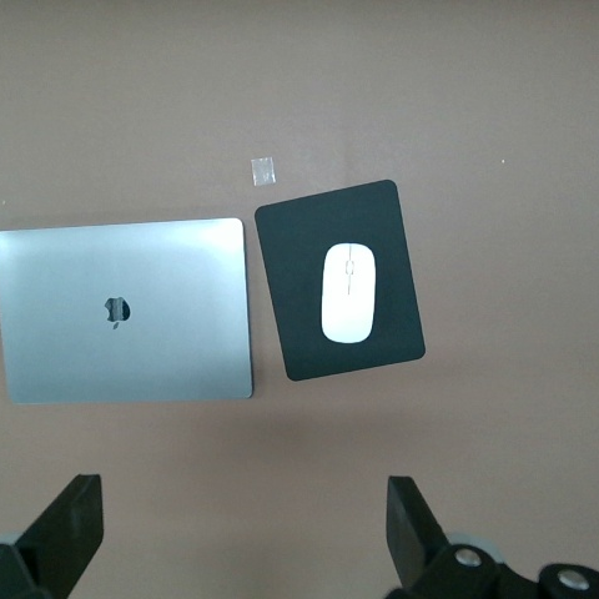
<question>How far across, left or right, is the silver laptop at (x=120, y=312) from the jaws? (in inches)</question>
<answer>6.8 inches to the left</answer>
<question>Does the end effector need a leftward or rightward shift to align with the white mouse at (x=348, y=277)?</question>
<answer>right</answer>
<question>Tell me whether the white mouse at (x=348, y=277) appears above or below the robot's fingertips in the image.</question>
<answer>above</answer>
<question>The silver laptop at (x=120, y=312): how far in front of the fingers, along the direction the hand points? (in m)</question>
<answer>0.407 meters</answer>
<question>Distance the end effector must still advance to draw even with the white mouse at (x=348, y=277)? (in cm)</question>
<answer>39.4 centimeters</answer>
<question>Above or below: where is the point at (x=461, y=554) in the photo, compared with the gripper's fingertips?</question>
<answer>below</answer>
